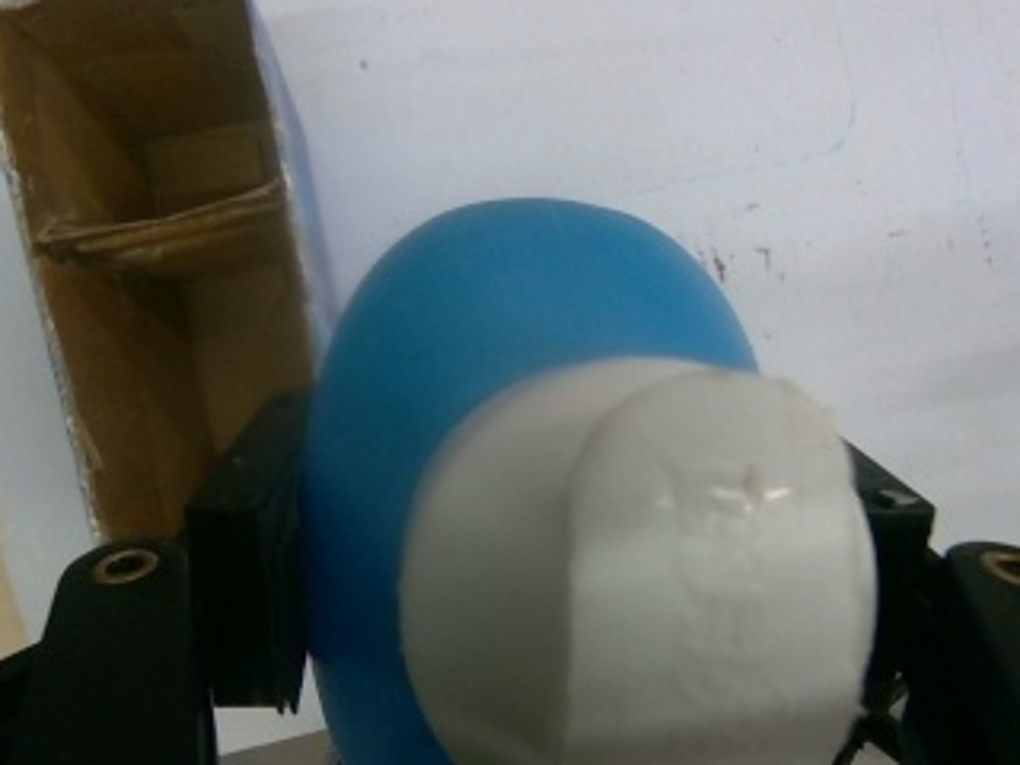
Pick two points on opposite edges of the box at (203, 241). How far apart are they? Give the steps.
Real size ≈ 10.6 cm
Endpoints: (36, 282), (299, 218)
Apparent size = √((299 − 36)² + (282 − 218)²) = 271 px
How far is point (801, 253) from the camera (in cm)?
46.9
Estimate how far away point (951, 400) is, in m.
0.482
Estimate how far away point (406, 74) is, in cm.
44.2
